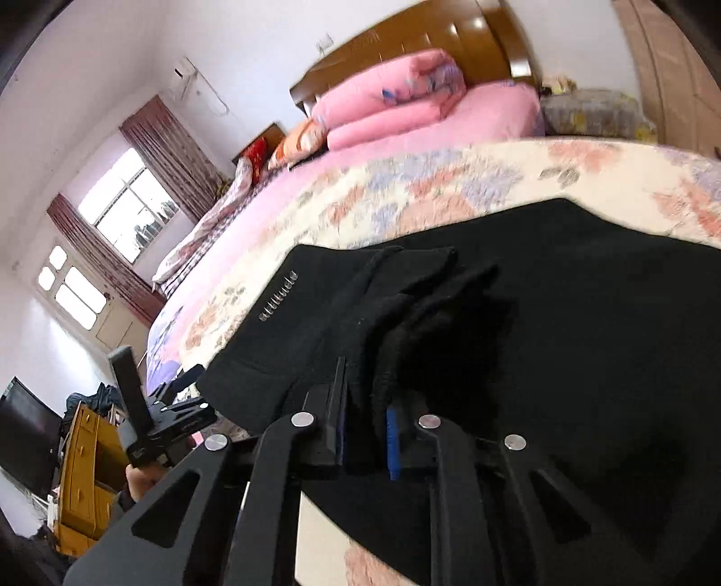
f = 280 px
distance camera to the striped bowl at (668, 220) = Striped bowl not found.
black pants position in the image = (563, 325)
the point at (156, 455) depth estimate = 18.6 centimetres.
